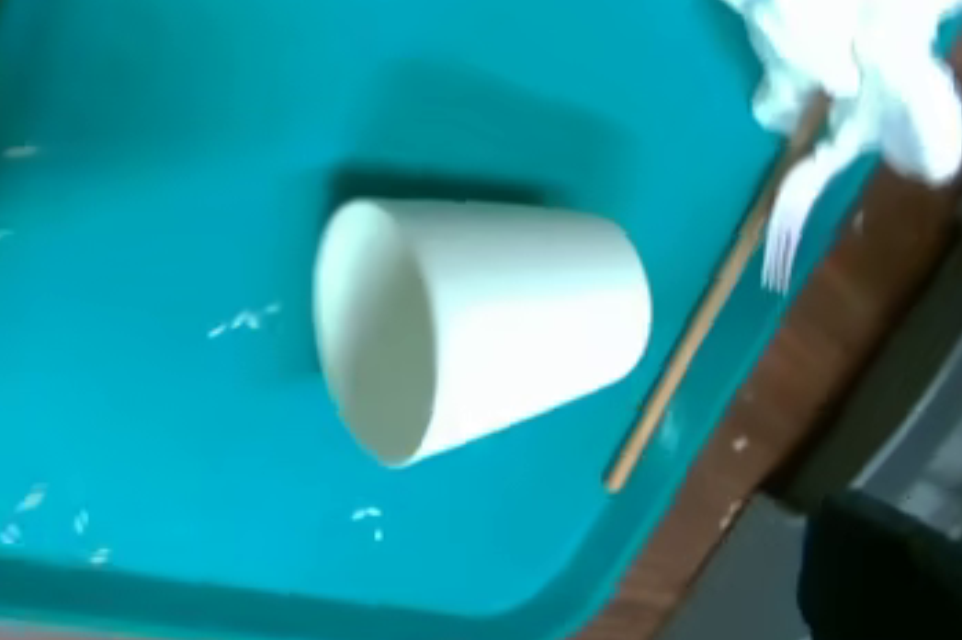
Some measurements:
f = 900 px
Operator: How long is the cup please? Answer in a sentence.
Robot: I'd say 4.0 inches.
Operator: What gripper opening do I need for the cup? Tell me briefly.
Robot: The cup: about 2.6 inches.
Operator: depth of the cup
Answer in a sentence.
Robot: The cup sits about 9.2 inches away.
